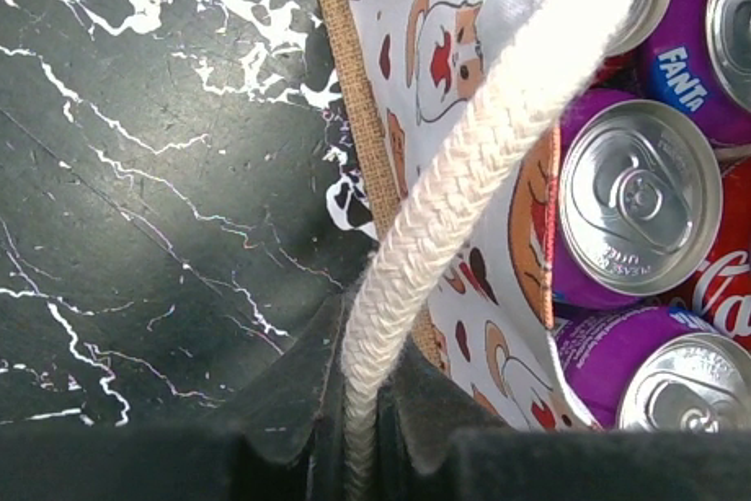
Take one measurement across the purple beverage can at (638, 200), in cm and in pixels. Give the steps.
True size ≈ 5.6 cm
Opposite edges: (633, 303), (644, 101)
Size in the image = √((644 - 633)² + (303 - 101)²) = 202 px
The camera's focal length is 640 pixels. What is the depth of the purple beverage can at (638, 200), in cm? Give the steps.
Distance from the camera = focal length × true size / size in the image = 640 × 5.6 / 202 = 17.7 cm
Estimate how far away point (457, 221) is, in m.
0.082
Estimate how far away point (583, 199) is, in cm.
17.0
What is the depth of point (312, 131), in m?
0.264
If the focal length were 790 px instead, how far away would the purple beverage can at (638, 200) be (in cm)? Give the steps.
Distance from the camera = focal length × true size / size in the image = 790 × 5.6 / 202 = 21.9 cm
